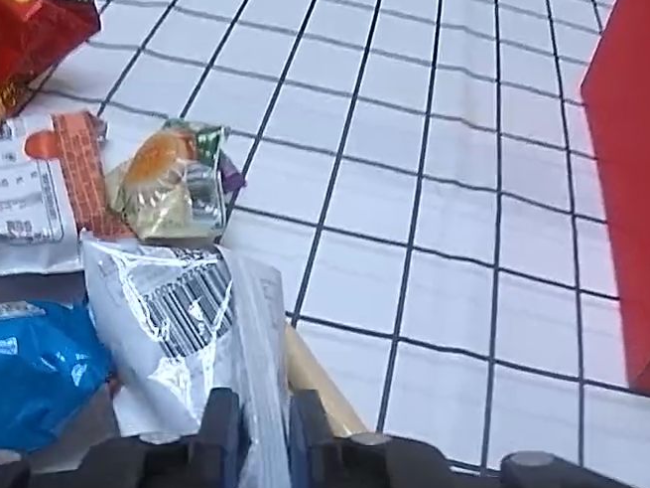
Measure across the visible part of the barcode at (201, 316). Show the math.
Real size ≈ 1.9 cm
Edge pixels: (172, 280), (218, 337)
Apparent size = √((218 − 172)² + (337 − 280)²) = 73 px
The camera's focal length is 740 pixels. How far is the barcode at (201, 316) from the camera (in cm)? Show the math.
Depth = focal length × real size / apparent size = 740 × 1.9 / 73 = 19.3 cm
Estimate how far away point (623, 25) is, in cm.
34.2
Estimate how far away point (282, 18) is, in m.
0.42
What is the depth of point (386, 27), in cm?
42.3
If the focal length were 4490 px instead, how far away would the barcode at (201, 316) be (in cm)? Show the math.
Depth = focal length × real size / apparent size = 4490 × 1.9 / 73 = 116.9 cm
